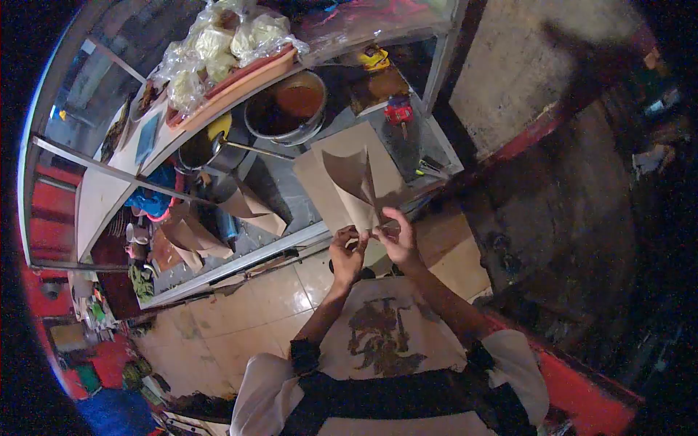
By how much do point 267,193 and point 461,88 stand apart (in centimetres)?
68.9

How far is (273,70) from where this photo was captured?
0.916 ft

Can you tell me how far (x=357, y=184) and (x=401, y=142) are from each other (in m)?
0.256

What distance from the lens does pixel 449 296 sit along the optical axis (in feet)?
1.365

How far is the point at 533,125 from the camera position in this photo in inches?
15.64

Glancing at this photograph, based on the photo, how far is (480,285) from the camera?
4.808 ft

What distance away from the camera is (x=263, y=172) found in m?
0.631

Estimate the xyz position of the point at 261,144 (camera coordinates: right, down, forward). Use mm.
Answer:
(-313, -212, 651)

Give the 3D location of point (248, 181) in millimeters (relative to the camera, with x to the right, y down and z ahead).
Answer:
(-336, -89, 626)

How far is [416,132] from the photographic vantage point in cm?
61.7

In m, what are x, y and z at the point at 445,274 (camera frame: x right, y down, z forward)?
(0.607, 0.449, 1.446)

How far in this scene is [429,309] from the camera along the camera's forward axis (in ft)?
1.332

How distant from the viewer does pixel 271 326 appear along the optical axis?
1497 millimetres

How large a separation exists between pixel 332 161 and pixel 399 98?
1.192 feet

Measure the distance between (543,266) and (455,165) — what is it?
1320mm

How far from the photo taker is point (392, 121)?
2.069 feet

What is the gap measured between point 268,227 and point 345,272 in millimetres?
299
